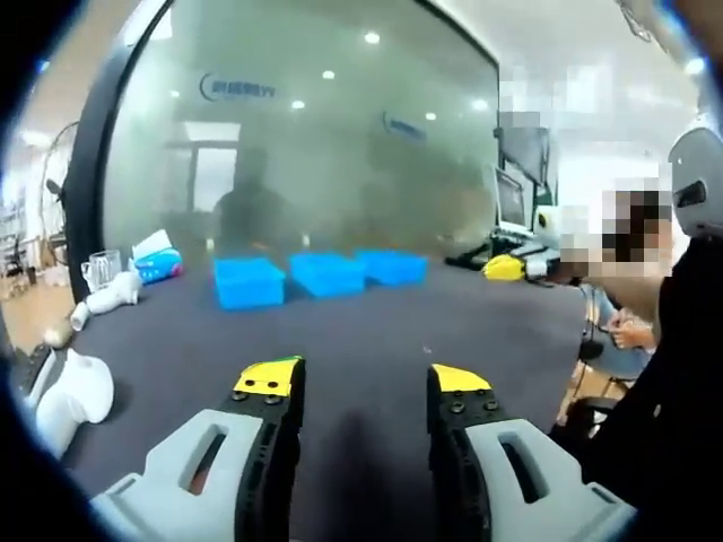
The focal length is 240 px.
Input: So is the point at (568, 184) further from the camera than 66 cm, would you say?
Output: Yes.
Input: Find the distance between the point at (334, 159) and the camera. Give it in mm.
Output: 715
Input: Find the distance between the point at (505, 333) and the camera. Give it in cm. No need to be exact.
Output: 33
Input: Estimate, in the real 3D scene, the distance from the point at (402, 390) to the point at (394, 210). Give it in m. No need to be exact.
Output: 0.76
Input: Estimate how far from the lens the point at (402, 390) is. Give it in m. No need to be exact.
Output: 0.21
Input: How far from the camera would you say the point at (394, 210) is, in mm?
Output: 894
